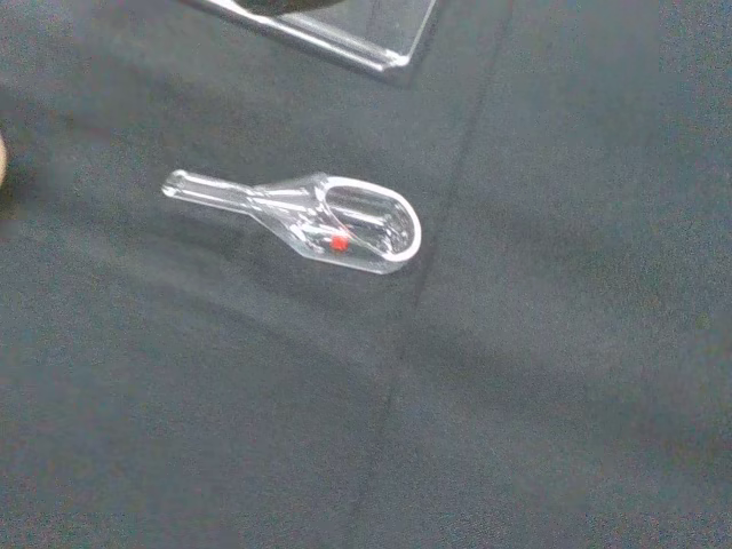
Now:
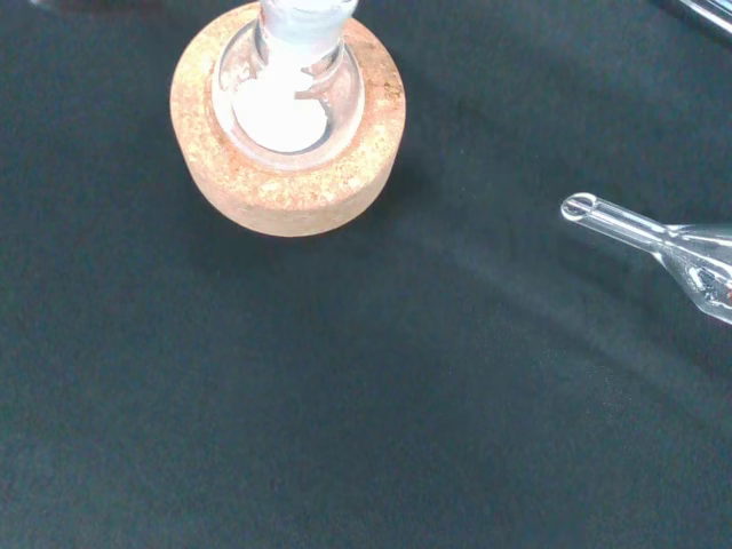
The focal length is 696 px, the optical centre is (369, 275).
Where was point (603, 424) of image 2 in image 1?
[224, 367]
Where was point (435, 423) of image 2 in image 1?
[51, 395]
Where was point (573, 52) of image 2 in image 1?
[177, 69]
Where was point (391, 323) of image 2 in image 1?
[3, 312]
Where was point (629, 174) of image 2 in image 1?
[235, 159]
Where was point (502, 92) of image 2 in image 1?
[111, 106]
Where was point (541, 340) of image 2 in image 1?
[159, 304]
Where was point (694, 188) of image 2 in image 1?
[295, 163]
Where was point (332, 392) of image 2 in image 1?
out of view
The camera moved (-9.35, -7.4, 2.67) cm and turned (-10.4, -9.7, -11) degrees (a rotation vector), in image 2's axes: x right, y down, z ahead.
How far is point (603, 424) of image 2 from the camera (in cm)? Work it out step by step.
In image 1: (224, 367)
Lens distortion: small
With the camera's turn undone = (224, 367) rotated by (10.4, 9.7, 11) degrees = (341, 223)
Shift in x = 341 - 603 = -262 px
Pixels from centre = 341 - 369 = -28 px
Depth = (focal length * move right - pixels from centre * move ahead) / shift = (696 * (-9.35) - (-28) * 2.67) / (-262) = (-6507.6 - (-74.76)) / (-262) = -6432.84 / (-262) = 24.6 cm
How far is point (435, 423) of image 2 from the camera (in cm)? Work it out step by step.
In image 1: (51, 395)
Lens distortion: small
With the camera's turn undone = (51, 395) rotated by (10.4, 9.7, 11) degrees = (182, 217)
Shift in x = 182 - 435 = -253 px
Pixels from centre = 182 - 369 = -187 px
Depth = (focal length * move right - pixels from centre * move ahead) / shift = (696 * (-9.35) - (-187) * 2.67) / (-253) = (-6507.6 - (-499.29)) / (-253) = -6008.31 / (-253) = 23.7 cm
